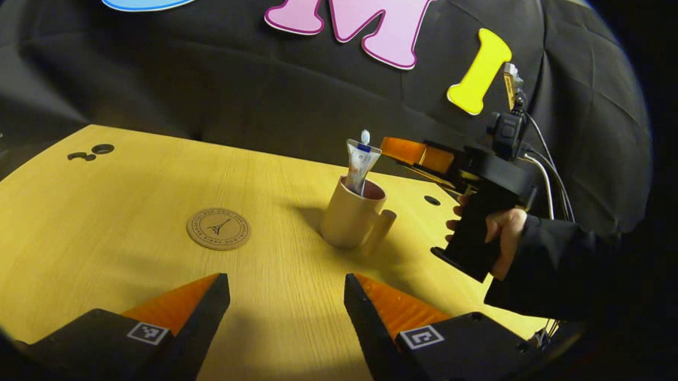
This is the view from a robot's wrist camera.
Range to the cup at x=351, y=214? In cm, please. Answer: 33.0cm.
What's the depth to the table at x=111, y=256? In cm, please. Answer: 17.2cm.
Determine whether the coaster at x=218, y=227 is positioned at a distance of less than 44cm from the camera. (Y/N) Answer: Y.
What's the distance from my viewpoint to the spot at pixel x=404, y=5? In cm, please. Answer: 37.2cm.
